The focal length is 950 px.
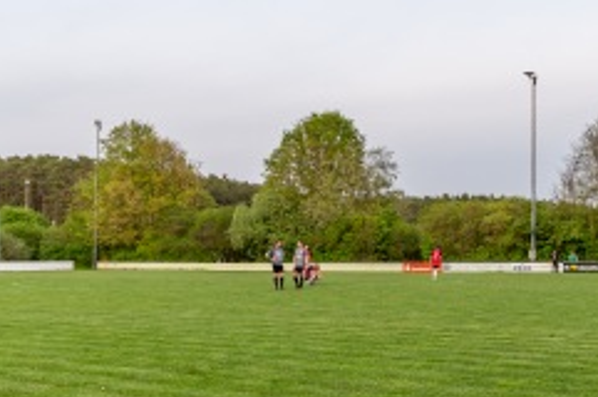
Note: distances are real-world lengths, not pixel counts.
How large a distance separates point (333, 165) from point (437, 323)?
5563 centimetres

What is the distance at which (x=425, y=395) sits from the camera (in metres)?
10.4

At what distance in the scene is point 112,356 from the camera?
14538 mm

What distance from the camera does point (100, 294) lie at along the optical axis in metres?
33.0

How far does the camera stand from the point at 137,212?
7881cm

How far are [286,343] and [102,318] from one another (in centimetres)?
696

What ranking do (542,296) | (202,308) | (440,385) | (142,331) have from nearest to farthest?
(440,385) → (142,331) → (202,308) → (542,296)

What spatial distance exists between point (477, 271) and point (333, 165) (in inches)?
784

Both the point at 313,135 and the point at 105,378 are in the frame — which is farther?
the point at 313,135

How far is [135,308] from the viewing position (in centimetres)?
2495

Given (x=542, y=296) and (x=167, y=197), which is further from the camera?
(x=167, y=197)

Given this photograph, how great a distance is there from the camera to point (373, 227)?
67.0m

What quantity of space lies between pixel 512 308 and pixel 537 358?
410 inches

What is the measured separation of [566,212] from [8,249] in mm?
37759

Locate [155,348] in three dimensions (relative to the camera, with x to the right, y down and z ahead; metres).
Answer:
(-2.24, 2.39, 15.49)

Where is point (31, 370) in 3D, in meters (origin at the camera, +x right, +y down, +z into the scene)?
(-3.47, 2.27, 13.03)

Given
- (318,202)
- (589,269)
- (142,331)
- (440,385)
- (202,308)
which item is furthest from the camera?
(318,202)

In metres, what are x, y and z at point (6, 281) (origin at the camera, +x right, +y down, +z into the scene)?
(-12.99, 3.76, 44.76)

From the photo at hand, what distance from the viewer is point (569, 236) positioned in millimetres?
61898

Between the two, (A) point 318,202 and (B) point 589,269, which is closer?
(B) point 589,269

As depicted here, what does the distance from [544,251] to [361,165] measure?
57.8ft

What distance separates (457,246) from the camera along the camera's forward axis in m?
67.1

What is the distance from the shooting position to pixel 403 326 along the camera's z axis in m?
18.9
